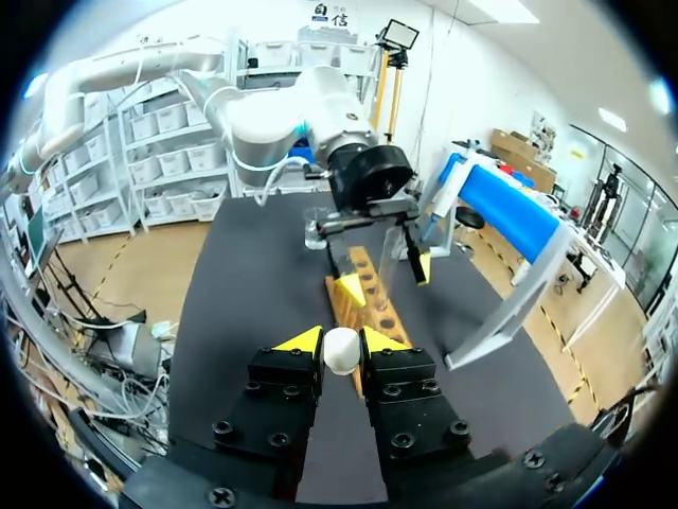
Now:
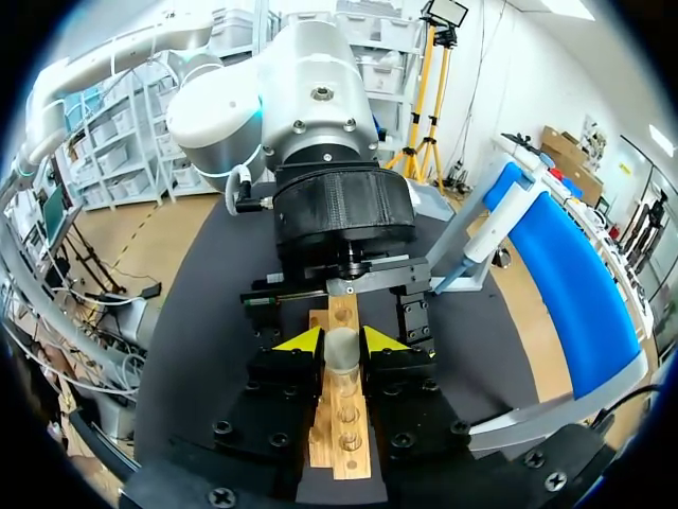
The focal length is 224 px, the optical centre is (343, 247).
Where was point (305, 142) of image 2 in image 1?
[345, 142]
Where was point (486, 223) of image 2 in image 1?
[442, 189]
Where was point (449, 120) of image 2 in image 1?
[403, 136]
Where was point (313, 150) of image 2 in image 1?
[350, 145]
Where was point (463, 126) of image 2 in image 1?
[416, 140]
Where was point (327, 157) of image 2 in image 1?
[359, 150]
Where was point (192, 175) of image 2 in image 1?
[164, 204]
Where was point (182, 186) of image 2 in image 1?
[154, 215]
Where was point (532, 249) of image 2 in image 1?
[474, 199]
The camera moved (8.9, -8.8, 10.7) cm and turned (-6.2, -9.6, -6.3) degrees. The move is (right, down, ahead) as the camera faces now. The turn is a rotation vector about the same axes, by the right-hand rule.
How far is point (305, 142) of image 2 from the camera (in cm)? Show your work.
In image 1: (345, 142)
Lens distortion: too large to triangulate
Depth by eye ≈ 13.9 cm
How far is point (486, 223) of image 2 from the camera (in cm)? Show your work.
In image 1: (442, 189)
Lens distortion: too large to triangulate
Depth by eye ≈ 20.0 cm
